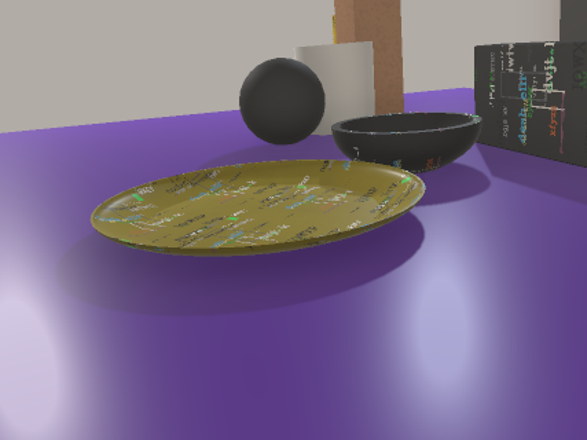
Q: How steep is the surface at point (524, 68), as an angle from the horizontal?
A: 90°
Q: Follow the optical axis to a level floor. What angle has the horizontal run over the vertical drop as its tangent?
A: 73°
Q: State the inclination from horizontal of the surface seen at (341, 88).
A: 89°
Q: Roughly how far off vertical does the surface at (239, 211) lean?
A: 90°
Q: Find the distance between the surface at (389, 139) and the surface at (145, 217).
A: 13 cm
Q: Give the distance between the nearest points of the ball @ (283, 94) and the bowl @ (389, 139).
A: 6 cm
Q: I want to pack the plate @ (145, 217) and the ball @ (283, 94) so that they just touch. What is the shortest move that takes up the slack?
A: 10 cm
